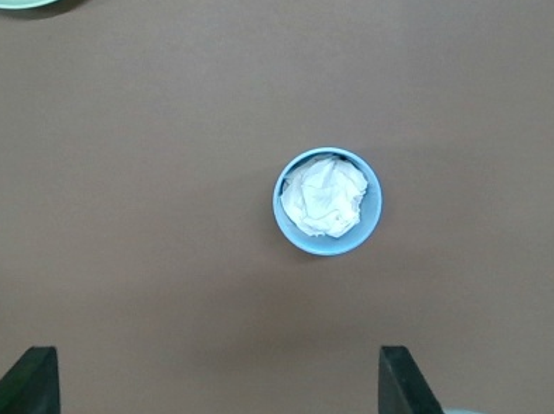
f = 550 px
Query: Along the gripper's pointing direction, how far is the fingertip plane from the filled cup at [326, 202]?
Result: about 0.268 m
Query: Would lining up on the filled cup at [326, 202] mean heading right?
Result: yes
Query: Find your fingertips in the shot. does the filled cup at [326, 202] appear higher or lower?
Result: higher
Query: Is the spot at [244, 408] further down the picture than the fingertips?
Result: yes
